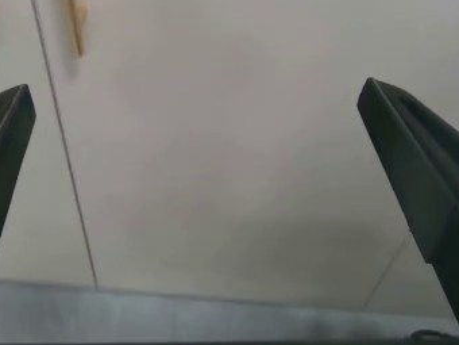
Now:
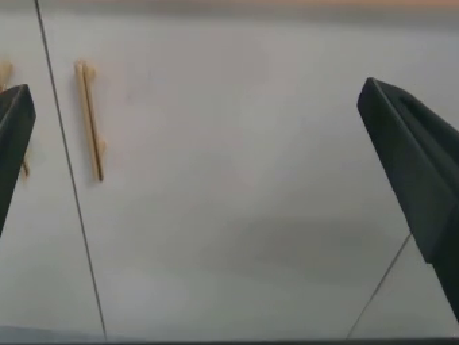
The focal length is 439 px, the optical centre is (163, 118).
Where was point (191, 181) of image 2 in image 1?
[198, 70]
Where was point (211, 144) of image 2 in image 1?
[225, 5]
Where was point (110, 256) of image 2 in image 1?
[99, 191]
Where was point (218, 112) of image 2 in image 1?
out of view
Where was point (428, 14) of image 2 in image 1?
out of view
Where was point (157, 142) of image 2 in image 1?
[154, 6]
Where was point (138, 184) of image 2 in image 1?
[131, 77]
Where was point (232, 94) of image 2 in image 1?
out of view
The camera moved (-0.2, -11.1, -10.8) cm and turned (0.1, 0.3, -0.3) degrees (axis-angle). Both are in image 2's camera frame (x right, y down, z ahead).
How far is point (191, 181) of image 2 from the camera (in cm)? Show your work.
In image 1: (198, 70)
Lens distortion: small
Corrected for the turn = (198, 70) rotated by (-0.1, -0.3, 0.3) degrees = (196, 71)
Parallax in y = 71 − 181 = -110 px
Pixels from centre = 71 − 118 = -47 px
Depth = (focal length × move down − pixels from centre × move ahead) / parallax = (439 × (-11.1) − (-47) × (-10.8)) / (-110) = (-4872.9 − 507.6) / (-110) = -5380.5 / (-110) = 48.9 cm
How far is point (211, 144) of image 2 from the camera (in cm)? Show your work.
In image 1: (225, 5)
Lens distortion: small
Corrected for the turn = (225, 5) rotated by (-0.1, -0.3, 0.3) degrees = (223, 6)
Parallax in y = 6 − 144 = -138 px
Pixels from centre = 6 − 118 = -112 px
Depth = (focal length × move down − pixels from centre × move ahead) / parallax = (439 × (-11.1) − (-112) × (-10.8)) / (-138) = (-4872.9 − 1209.6) / (-138) = -6082.5 / (-138) = 44.1 cm
